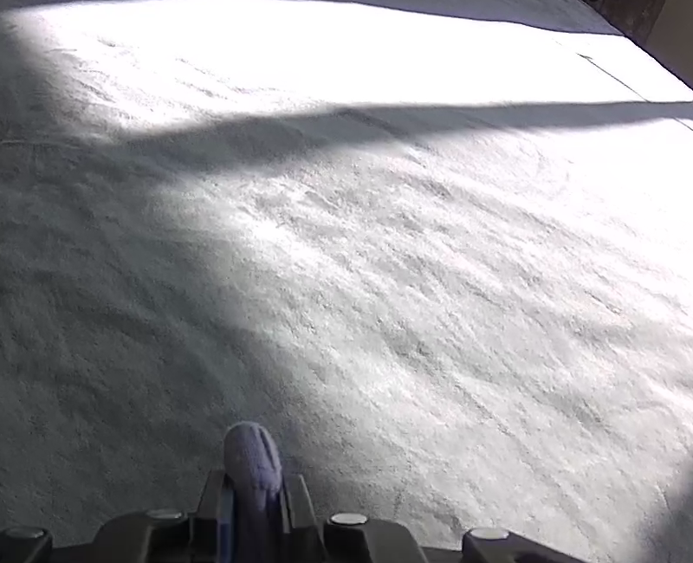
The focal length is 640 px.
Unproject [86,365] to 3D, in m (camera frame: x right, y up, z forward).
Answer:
(-0.100, -0.032, 0.235)

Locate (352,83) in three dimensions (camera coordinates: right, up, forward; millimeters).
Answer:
(9, 171, 543)

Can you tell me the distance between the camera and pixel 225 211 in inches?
13.34

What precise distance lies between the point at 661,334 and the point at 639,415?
97 millimetres

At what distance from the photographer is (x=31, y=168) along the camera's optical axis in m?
0.323

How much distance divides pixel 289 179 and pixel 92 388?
19.9 centimetres

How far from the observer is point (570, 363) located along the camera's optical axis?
13.43 inches

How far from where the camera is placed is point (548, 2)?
4.368 ft

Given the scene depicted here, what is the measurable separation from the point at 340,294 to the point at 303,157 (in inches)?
5.18

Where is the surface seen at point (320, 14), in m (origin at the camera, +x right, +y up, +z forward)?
(-0.023, 0.304, 0.692)

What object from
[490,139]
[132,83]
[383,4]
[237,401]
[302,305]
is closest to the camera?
[237,401]

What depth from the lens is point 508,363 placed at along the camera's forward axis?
32.4 centimetres

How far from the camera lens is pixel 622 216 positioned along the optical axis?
52.5 centimetres

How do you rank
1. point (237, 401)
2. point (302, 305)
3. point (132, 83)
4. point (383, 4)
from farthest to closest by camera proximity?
1. point (383, 4)
2. point (132, 83)
3. point (302, 305)
4. point (237, 401)

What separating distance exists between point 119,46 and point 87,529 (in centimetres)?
40.9

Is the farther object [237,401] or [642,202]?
[642,202]

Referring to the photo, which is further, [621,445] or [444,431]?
[621,445]

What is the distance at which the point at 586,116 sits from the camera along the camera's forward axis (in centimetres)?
72.6

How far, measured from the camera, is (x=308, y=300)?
304mm

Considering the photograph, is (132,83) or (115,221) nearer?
(115,221)

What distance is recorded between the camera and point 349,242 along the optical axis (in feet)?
1.166

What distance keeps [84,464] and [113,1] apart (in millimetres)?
506

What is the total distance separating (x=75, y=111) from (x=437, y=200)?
0.243m
